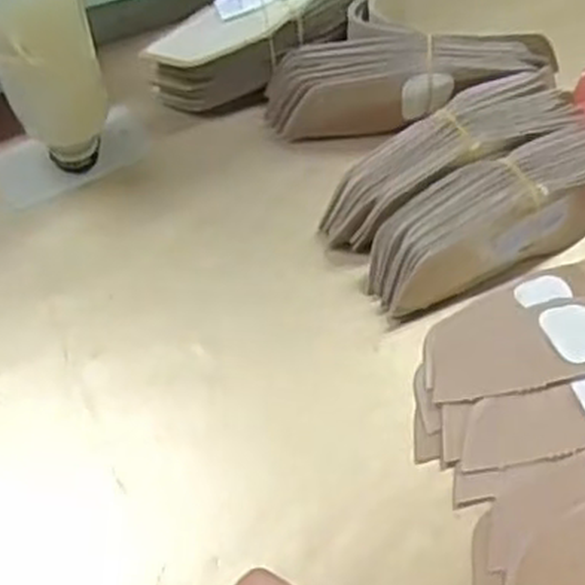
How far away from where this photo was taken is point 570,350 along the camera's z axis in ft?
1.64

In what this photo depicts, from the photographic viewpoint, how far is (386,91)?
573mm

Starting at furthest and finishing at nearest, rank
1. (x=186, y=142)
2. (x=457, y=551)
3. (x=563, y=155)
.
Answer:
(x=186, y=142), (x=563, y=155), (x=457, y=551)

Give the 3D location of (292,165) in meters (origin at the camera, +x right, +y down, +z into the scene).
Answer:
(0.000, -0.082, 0.586)

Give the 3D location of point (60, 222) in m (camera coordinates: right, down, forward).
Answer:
(-0.144, -0.043, 0.555)

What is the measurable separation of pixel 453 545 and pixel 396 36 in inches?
12.62

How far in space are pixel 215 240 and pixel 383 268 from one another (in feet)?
0.36

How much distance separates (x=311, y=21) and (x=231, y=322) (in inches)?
8.23

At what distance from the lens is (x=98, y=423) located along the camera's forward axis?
48.9 cm

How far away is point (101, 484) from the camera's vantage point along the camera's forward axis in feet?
1.55

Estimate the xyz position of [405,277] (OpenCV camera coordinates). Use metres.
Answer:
(0.066, -0.008, 0.519)

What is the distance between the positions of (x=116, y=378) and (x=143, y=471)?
0.06 meters

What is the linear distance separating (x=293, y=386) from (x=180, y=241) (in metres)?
0.12

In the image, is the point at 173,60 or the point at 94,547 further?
the point at 173,60

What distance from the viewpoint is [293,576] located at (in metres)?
0.45

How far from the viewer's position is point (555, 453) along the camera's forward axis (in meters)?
0.47

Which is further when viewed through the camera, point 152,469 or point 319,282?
point 319,282

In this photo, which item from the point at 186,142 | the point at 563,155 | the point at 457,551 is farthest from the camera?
the point at 186,142

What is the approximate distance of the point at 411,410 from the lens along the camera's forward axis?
1.623 ft

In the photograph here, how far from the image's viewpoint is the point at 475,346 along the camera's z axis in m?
0.51

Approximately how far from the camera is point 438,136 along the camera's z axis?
535 mm

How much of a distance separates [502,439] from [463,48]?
0.25 meters

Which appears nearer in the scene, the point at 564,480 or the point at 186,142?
the point at 564,480
